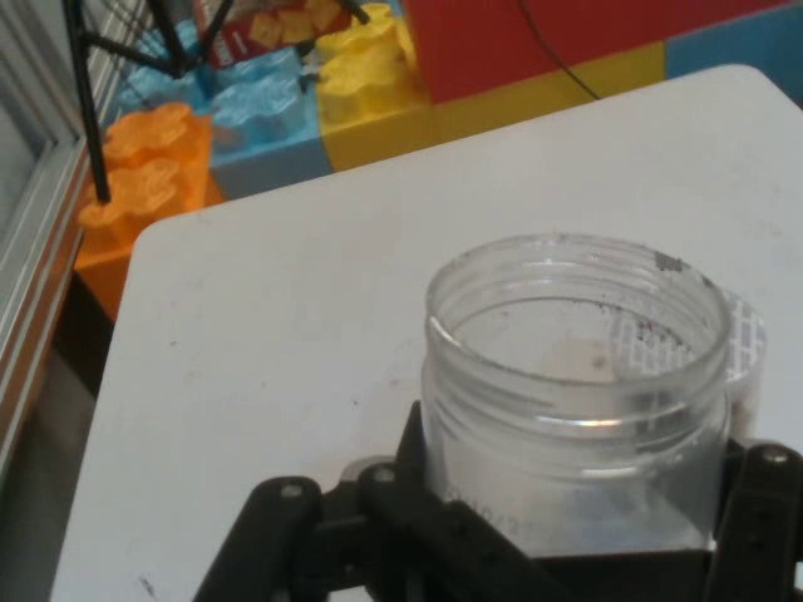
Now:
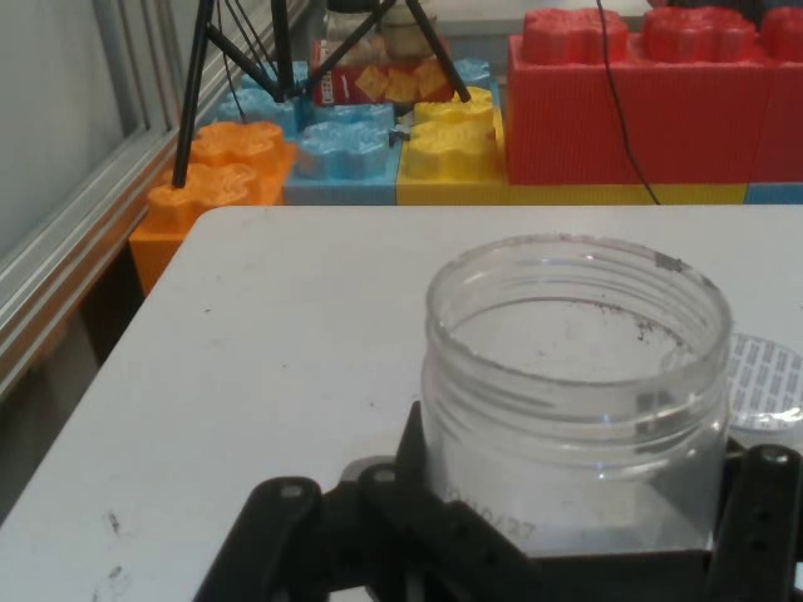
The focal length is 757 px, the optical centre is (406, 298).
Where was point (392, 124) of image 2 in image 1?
[298, 68]
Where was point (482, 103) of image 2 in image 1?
[383, 20]
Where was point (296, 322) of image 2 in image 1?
[264, 332]
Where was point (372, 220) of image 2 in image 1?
[306, 197]
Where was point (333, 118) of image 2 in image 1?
[237, 79]
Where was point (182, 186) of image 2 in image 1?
[109, 199]
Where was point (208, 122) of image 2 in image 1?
[113, 118]
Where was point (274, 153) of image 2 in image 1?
[189, 134]
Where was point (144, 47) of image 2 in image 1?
[24, 63]
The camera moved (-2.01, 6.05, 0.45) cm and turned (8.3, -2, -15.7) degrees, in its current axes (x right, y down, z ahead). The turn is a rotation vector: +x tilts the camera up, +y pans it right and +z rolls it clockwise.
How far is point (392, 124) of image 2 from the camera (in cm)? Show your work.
In image 1: (298, 68)
Lens distortion: small
Without the rotation = (298, 68) rotated by (-8.3, 2, 15.7) degrees = (377, 167)
Shift in y = 167 - 124 = 43 px
Pixels from centre = 167 - 298 = -131 px
Depth = (focal length * move down - pixels from centre * move ahead) / shift = (757 * 6.05 - (-131) * 0.45) / 43 = (4579.85 - (-58.95)) / 43 = 4638.8 / 43 = 107.9 cm
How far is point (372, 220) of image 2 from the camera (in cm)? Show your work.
In image 1: (306, 197)
Lens distortion: small
Without the rotation = (306, 197) rotated by (-8.3, 2, 15.7) degrees = (349, 287)
Shift in y = 287 - 220 = 67 px
Pixels from centre = 287 - 298 = -11 px
Depth = (focal length * move down - pixels from centre * move ahead) / shift = (757 * 6.05 - (-11) * 0.45) / 67 = (4579.85 - (-4.95)) / 67 = 4584.8 / 67 = 68.4 cm
